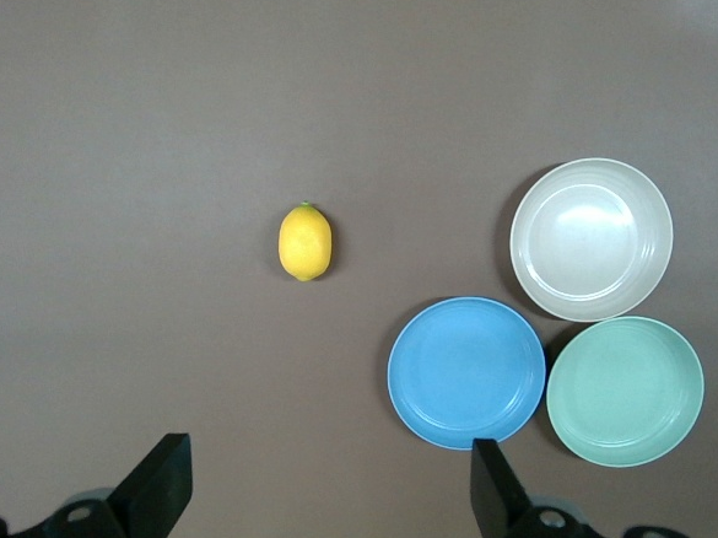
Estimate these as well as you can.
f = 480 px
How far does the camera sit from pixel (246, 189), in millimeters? 597 mm
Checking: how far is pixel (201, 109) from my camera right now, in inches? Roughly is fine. 23 in
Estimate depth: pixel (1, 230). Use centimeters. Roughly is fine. 60 cm
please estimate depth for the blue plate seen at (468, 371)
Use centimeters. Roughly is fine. 61 cm
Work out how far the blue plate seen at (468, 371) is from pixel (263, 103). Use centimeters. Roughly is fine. 42 cm
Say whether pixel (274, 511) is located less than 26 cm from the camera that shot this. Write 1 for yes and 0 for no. 0
